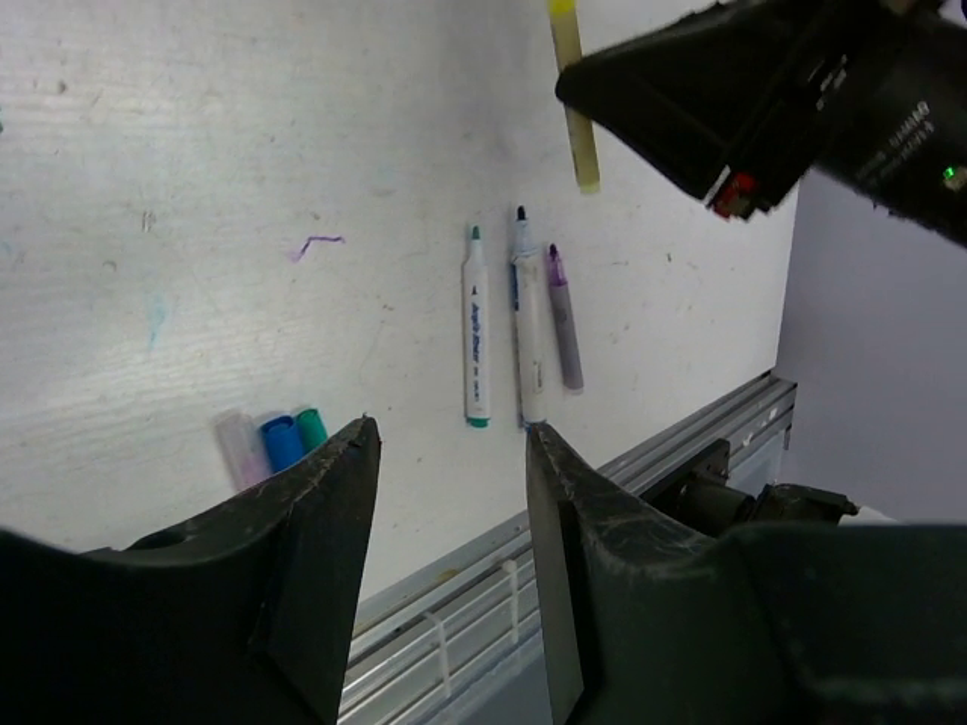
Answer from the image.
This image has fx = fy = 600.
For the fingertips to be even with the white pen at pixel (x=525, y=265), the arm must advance 6.9 inches.
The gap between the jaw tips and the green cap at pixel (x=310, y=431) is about 5.1 inches.
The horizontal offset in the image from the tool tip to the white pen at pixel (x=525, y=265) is 1.3 inches right.
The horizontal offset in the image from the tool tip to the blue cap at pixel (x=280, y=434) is 3.0 inches left.
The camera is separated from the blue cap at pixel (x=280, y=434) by 9.8 inches.
